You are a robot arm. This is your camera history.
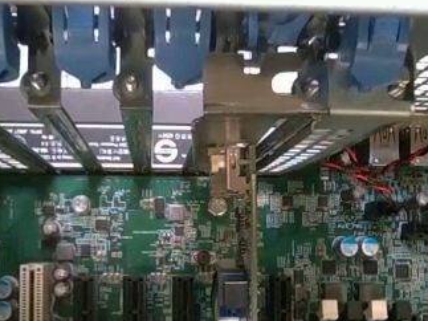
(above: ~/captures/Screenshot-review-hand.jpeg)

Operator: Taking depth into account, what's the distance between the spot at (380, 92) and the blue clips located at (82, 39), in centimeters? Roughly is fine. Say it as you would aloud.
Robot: Seven centimetres
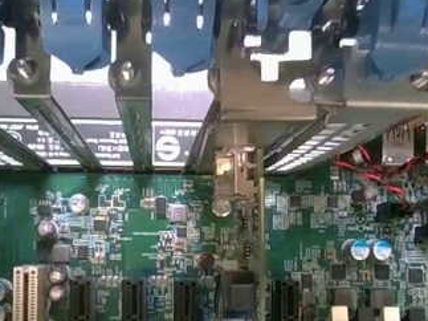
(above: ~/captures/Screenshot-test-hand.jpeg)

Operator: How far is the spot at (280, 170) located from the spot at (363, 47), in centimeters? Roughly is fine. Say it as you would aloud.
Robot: Ten centimetres
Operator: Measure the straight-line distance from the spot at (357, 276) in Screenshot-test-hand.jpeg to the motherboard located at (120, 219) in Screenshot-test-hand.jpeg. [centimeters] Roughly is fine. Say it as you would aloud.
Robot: Ten centimetres
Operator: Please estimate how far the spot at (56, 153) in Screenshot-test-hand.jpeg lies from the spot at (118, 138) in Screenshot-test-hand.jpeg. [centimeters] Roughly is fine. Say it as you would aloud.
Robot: Three centimetres
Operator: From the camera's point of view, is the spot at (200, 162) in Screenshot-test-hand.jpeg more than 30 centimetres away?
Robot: No
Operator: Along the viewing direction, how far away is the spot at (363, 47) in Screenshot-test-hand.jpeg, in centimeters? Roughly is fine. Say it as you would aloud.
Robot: Eleven centimetres
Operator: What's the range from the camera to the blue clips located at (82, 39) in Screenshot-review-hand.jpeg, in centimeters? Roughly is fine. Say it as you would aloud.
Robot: Ten centimetres
